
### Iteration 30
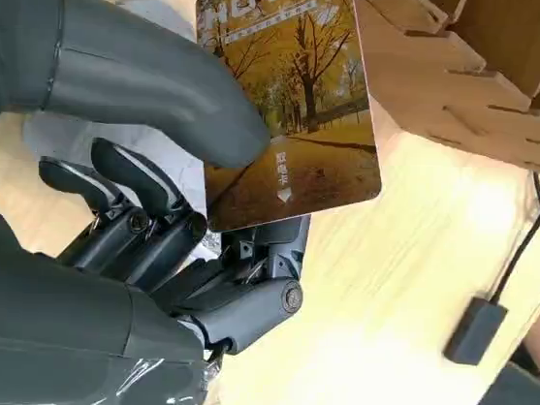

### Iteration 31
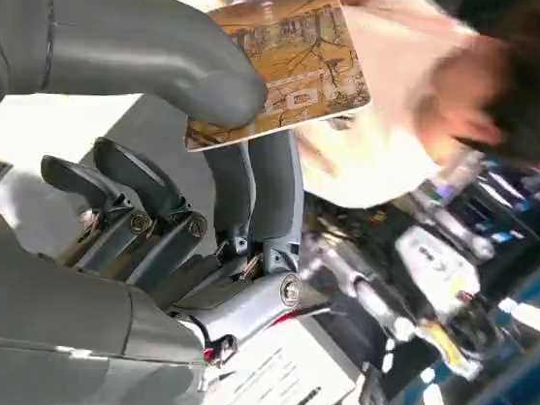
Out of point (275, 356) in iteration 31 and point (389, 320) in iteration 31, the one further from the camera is point (275, 356) in iteration 31.
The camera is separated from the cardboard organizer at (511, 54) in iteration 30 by 19cm.
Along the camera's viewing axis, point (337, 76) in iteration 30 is 12cm out.
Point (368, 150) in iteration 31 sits 77cm from the camera.
